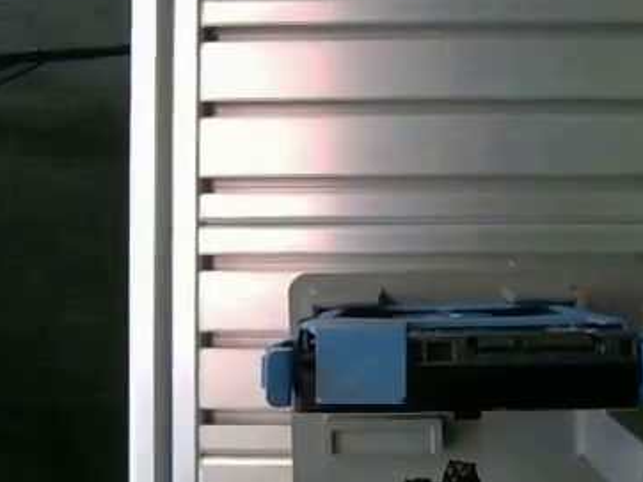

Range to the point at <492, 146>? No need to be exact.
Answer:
352 mm
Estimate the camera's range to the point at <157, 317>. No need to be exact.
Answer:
373 mm
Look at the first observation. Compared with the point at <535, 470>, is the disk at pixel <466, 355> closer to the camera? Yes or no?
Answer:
Yes
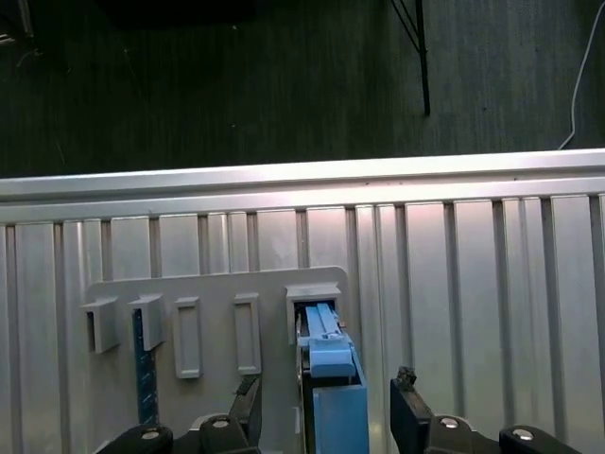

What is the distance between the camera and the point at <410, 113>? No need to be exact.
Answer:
1131 mm
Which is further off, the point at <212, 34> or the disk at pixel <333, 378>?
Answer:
The point at <212, 34>
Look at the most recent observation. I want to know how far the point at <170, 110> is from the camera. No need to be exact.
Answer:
1133 mm
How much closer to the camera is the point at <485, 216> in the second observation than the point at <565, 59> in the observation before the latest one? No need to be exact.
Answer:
47 mm
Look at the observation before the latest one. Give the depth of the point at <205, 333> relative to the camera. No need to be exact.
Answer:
373 mm
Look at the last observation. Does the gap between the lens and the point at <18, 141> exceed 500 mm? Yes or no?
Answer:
Yes
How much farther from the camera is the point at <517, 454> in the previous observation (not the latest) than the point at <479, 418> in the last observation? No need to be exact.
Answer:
46 mm
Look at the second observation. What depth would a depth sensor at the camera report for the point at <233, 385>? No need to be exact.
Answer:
288 mm
